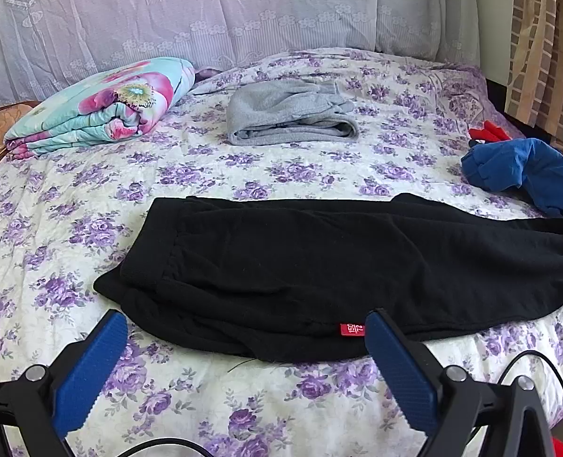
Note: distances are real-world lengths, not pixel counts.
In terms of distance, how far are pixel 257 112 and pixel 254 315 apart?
1.368 feet

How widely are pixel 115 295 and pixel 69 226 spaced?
147 mm

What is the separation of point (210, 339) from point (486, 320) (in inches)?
9.05

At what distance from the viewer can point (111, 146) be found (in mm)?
477

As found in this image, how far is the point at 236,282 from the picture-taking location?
21.2 cm

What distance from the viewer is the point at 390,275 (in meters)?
0.219

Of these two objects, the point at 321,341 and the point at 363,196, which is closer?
the point at 321,341

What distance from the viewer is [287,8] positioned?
681 mm

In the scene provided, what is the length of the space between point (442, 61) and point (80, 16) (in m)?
1.233

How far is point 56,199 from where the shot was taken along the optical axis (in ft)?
1.072

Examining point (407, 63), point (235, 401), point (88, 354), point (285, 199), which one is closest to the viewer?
point (88, 354)

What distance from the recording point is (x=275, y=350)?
0.586 ft

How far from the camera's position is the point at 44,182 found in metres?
0.363

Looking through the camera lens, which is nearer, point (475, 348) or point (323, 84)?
point (475, 348)

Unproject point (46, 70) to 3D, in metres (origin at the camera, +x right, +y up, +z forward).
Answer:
(-0.803, 0.575, 0.652)

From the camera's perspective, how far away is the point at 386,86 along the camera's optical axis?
698 mm

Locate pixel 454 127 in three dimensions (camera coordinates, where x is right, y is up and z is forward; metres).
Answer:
(0.479, 0.269, 0.651)

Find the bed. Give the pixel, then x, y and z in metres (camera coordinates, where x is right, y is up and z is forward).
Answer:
(13, 252), at (-0.313, -0.027, 0.231)
